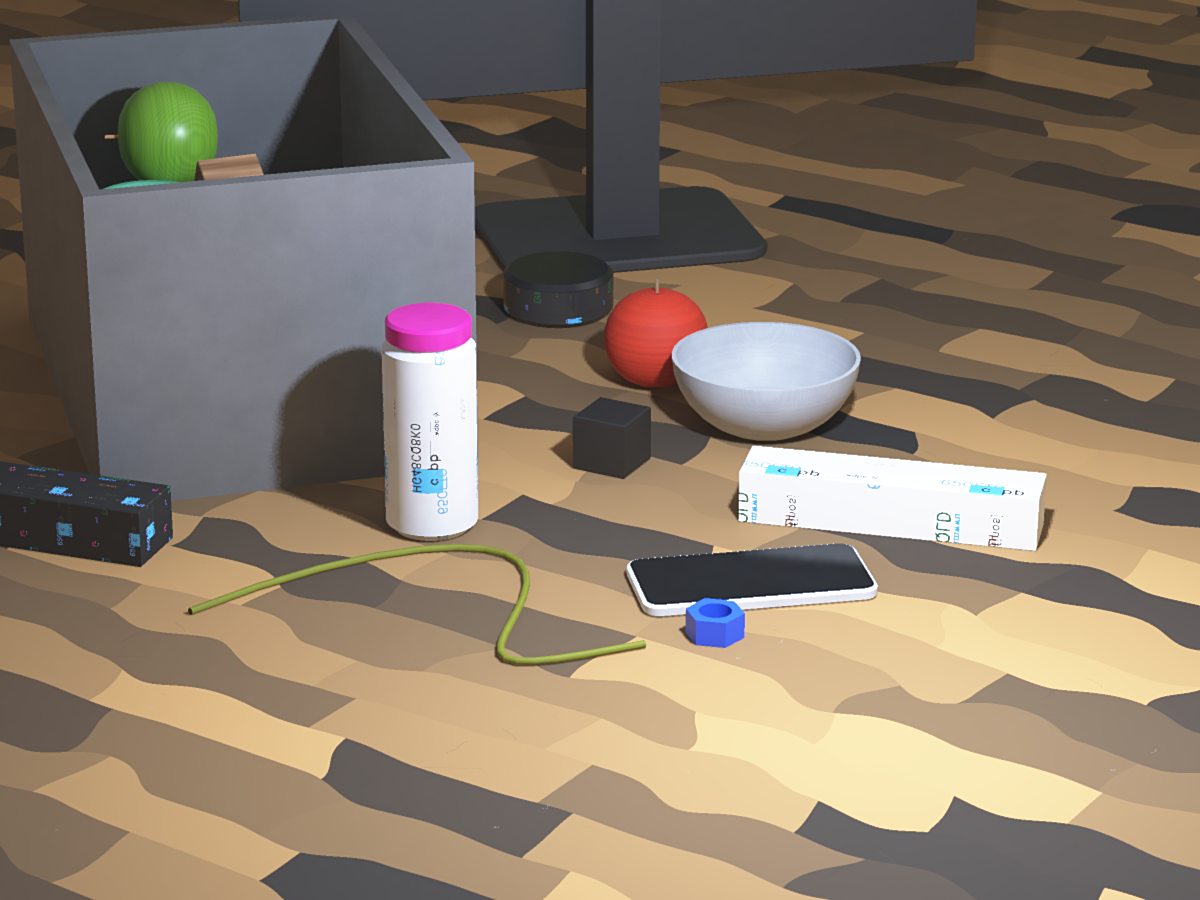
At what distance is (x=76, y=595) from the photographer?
2.097 meters

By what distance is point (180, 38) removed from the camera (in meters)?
2.494

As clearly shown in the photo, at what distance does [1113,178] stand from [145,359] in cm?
102.3

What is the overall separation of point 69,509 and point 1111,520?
2.252ft

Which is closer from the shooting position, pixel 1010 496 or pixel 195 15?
pixel 1010 496

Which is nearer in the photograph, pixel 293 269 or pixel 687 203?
pixel 293 269

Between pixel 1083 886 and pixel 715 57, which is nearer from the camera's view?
pixel 1083 886

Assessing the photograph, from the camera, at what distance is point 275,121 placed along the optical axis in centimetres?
254.0

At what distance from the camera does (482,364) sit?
2463 millimetres

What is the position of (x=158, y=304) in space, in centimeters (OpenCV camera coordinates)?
(-29.0, -9.6, 217.7)

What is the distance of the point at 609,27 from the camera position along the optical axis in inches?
103.22

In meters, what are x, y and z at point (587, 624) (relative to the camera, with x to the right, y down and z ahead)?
(-0.008, 0.109, 2.059)

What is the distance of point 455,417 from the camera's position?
2.139m

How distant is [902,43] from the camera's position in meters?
2.718

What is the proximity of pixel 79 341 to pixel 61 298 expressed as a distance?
0.290ft

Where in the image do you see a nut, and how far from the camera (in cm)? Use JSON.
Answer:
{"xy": [715, 623], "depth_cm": 202.4}

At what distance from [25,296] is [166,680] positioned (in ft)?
2.251

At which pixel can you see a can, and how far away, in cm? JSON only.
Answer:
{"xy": [558, 289], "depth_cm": 251.7}

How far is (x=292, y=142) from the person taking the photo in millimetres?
2550
